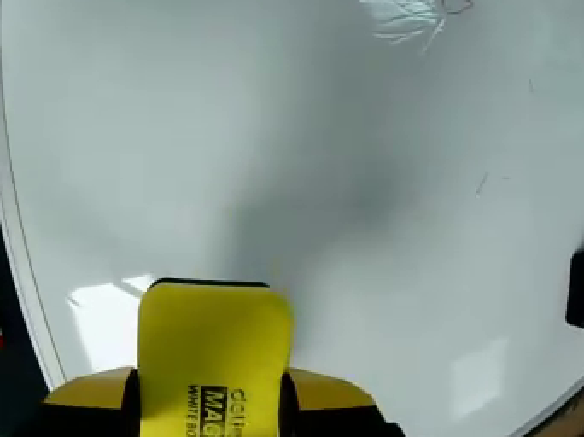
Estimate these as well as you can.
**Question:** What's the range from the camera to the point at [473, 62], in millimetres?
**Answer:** Somewhere near 255 millimetres.

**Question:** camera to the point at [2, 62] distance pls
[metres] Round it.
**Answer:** Depth: 0.18 metres.

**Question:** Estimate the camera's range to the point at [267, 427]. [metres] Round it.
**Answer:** Around 0.10 metres.

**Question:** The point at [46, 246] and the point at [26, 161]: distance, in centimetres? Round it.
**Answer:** That's roughly 6 centimetres.

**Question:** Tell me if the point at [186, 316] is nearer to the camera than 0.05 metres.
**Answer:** No

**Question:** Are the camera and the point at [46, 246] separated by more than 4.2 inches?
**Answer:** Yes

